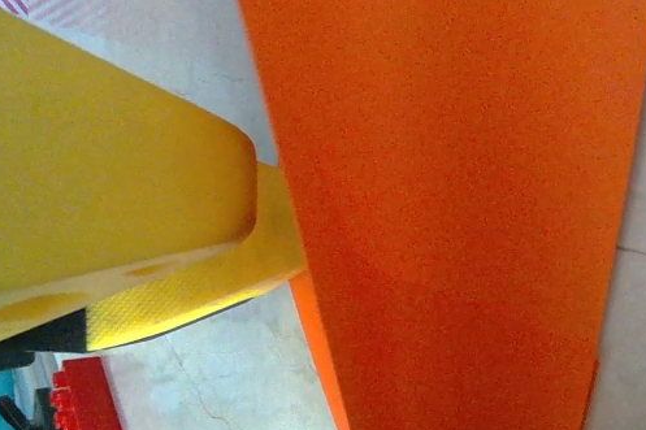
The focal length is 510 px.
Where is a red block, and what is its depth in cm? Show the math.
Location: (91, 421)
Edges: (54, 426), (118, 414)
Span in pixels = sqrt((118 - 54)^2 + (426 - 414)^2) = 65 px
Physical span ≈ 3.5 cm
Distance = focal length * physical span / span in pixels = 510 * 3.5 / 65 = 27.5 cm
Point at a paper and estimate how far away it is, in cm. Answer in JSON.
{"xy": [456, 238], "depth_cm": 9.1}
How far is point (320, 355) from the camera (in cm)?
12.8
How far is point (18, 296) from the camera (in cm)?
5.1
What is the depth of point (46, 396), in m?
0.413
